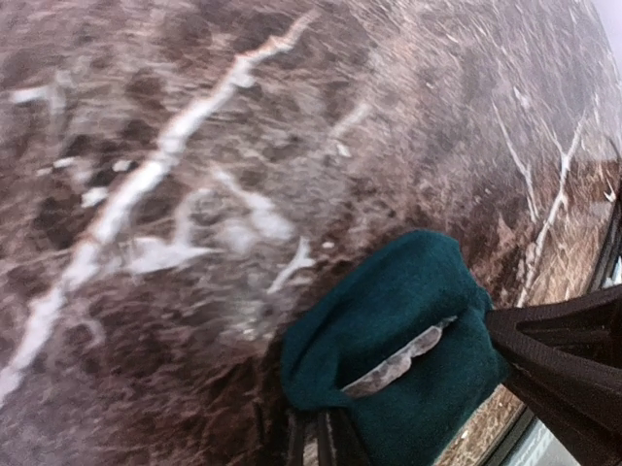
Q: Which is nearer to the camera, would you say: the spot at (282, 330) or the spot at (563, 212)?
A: spot at (282, 330)
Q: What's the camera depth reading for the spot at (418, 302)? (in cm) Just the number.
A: 9.9
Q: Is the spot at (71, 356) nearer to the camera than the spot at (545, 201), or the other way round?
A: spot at (71, 356)
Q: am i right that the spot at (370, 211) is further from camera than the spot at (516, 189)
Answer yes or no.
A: no
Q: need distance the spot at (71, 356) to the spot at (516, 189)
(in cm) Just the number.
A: 19.1
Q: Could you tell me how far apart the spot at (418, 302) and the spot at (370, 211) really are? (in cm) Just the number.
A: 3.3
